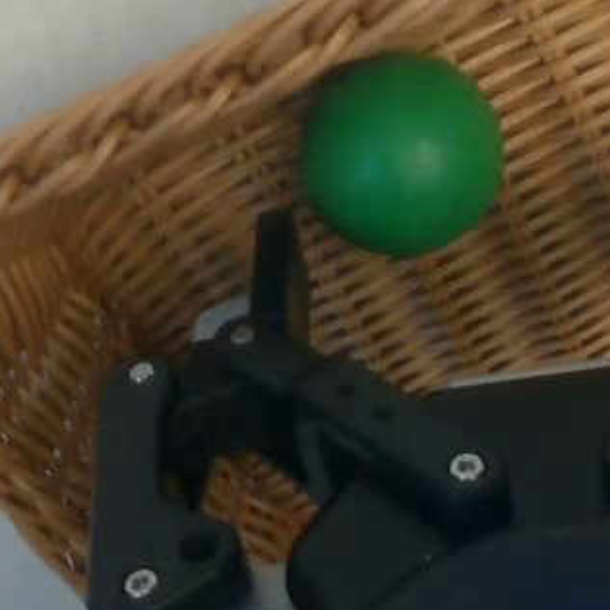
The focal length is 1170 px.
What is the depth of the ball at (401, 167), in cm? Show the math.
Real size ≈ 4.3 cm
Opposite edges: (401, 51), (401, 256)
Apparent size = 256 - 51 = 205 px
Distance from the camera = focal length · real size / apparent size = 1170 · 4.3 / 205 = 24.5 cm
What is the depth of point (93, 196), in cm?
27.1
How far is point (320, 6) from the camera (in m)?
0.213
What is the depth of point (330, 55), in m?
0.216
